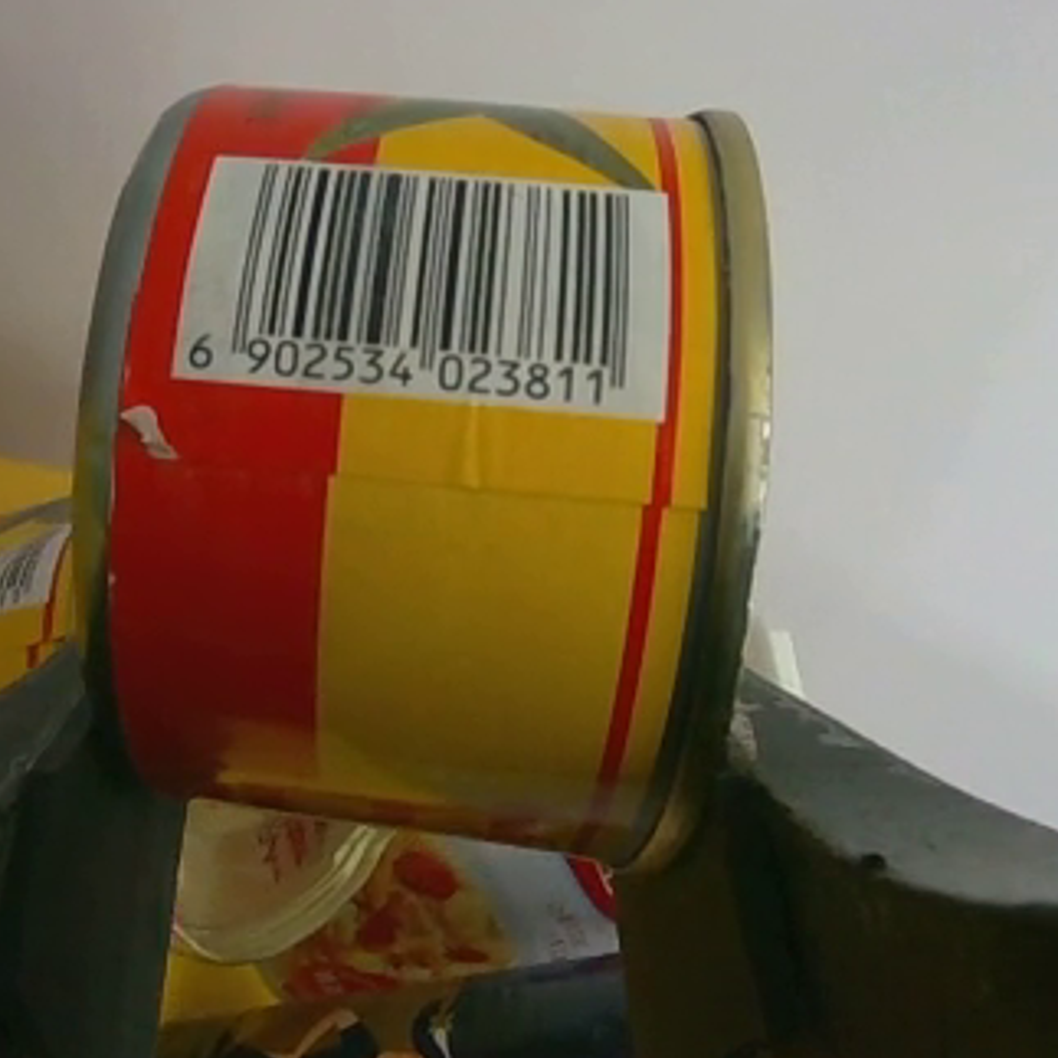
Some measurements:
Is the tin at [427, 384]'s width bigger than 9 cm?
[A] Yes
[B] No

[B] No

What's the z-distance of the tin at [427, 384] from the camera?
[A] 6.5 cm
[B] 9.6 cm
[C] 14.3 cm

[B] 9.6 cm

